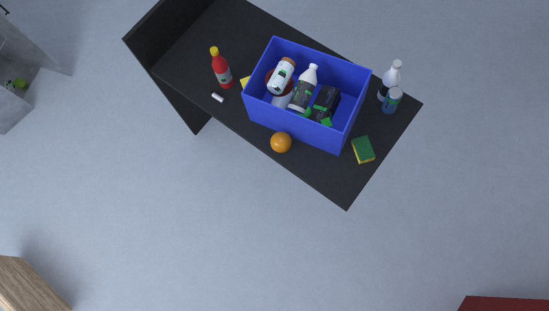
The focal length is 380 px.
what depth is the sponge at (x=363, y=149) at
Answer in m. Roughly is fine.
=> about 1.4 meters
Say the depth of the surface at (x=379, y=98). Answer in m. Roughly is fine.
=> about 1.5 meters
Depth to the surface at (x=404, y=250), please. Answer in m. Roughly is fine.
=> about 2.0 meters
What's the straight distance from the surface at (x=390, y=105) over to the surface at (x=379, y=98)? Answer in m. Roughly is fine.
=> about 0.1 meters
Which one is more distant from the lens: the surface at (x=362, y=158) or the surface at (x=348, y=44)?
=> the surface at (x=348, y=44)
